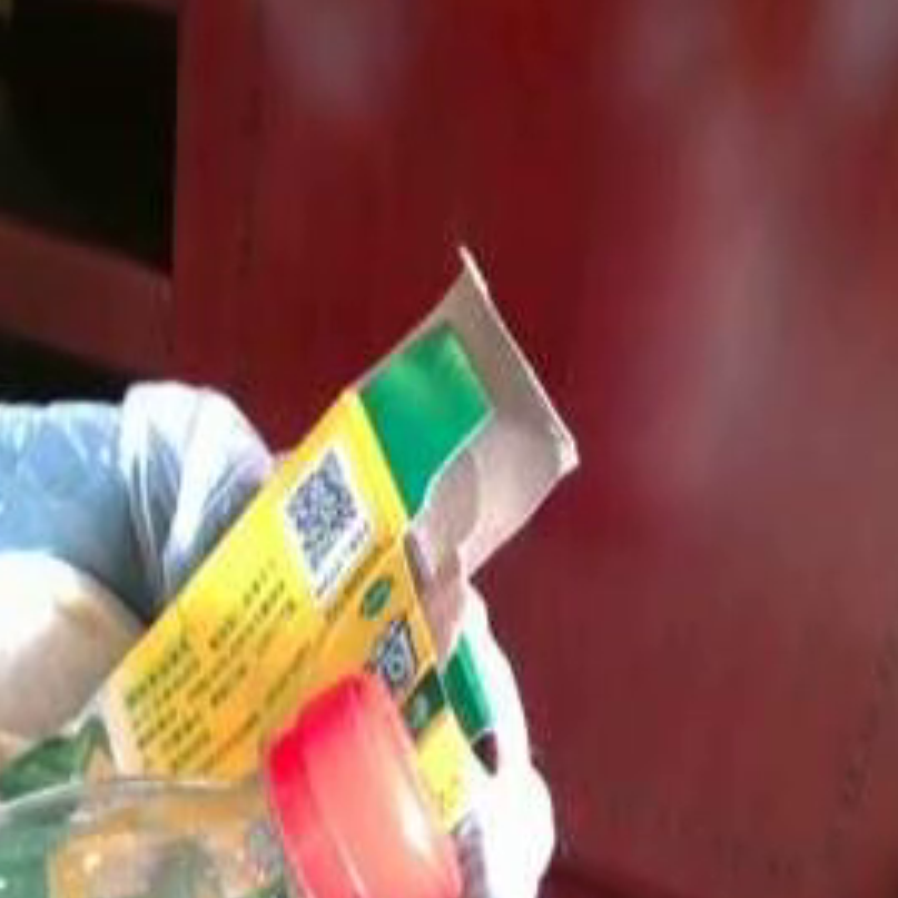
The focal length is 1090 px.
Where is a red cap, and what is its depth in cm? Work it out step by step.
Pixel: (372, 852)
Endpoints: (288, 850), (424, 794)
Span in pixels = √((424 - 288)² + (850 - 794)²) = 147 px
Physical span ≈ 2.0 cm
Distance = focal length × physical span / span in pixels = 1090 × 2.0 / 147 = 14.8 cm
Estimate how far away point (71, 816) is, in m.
0.172
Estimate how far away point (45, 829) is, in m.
0.169
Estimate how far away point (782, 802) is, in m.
0.576
